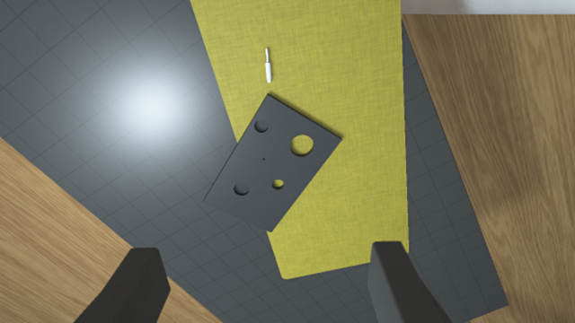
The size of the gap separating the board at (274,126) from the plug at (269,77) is 16 millimeters.
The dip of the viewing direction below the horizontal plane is 63 deg.
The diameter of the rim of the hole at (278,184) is 20 millimeters.
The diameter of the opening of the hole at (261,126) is 21 millimeters.
